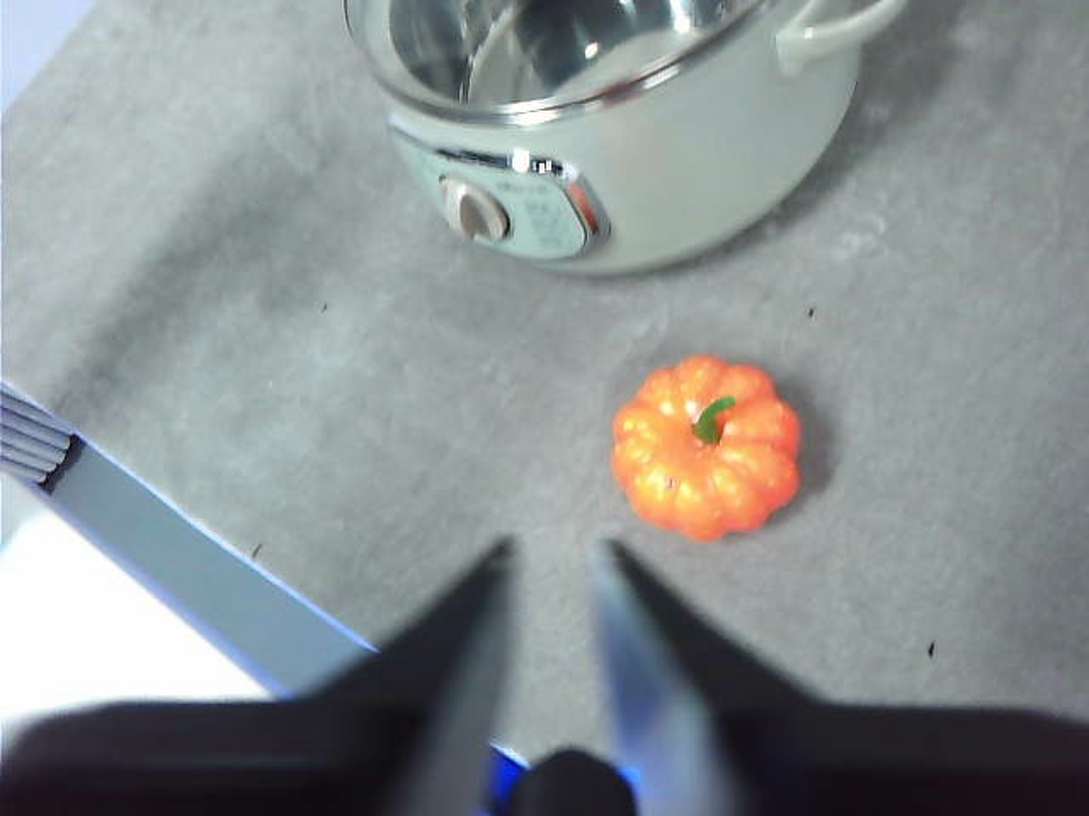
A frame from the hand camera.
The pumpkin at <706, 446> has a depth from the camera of 32.8 cm.
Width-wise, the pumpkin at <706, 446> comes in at 8.2 cm.
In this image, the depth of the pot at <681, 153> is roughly 33.3 cm.
